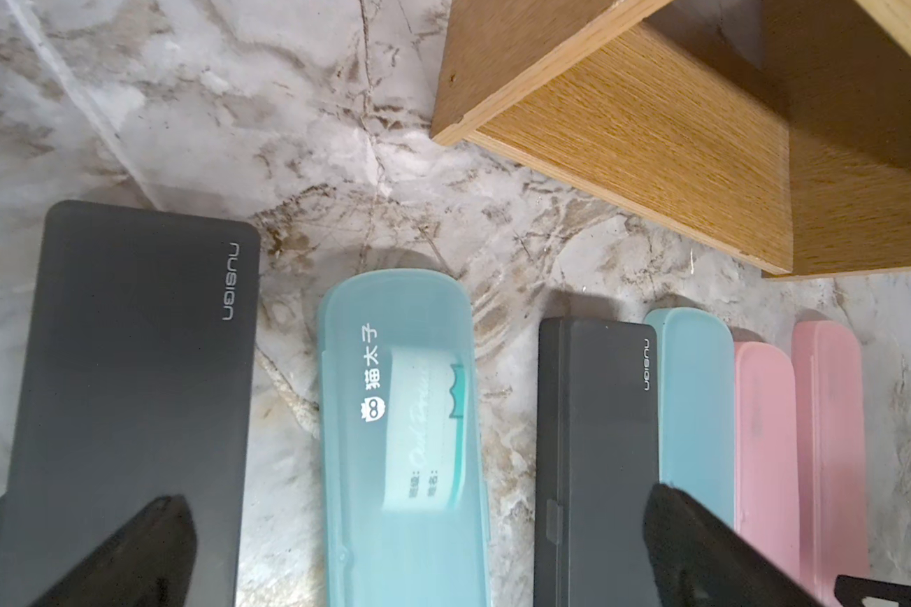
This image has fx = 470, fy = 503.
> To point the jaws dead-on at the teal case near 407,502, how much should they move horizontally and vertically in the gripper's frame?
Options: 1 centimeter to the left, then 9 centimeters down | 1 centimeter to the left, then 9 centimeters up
1 centimeter to the left, then 9 centimeters down
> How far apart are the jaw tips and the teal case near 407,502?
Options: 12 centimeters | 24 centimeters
12 centimeters
